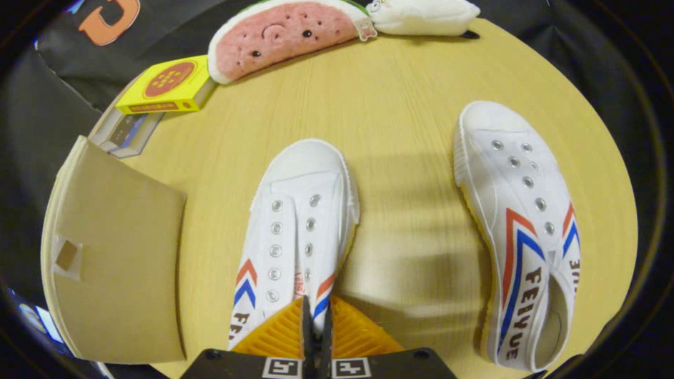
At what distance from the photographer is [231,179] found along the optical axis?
0.25 m

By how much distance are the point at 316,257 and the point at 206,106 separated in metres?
0.39

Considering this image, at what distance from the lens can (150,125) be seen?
1.259ft

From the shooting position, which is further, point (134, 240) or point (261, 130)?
point (261, 130)

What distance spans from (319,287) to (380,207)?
0.302 ft

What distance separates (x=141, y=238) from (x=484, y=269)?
31.7 cm

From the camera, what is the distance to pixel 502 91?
20.9 centimetres

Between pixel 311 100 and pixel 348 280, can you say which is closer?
pixel 348 280

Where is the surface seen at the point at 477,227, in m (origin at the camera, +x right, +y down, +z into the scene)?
(0.111, 0.033, 0.155)

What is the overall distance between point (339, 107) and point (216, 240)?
22.1 cm

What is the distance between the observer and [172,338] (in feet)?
0.50

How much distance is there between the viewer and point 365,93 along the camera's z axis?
0.851ft

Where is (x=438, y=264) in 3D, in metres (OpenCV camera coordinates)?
(0.076, 0.063, 0.150)

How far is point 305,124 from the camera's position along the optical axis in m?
0.26

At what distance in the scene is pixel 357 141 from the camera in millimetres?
226

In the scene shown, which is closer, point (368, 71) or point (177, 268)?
point (177, 268)

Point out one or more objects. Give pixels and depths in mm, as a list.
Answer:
- wooden table [404, 112]: 230 mm

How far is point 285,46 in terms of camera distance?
298mm
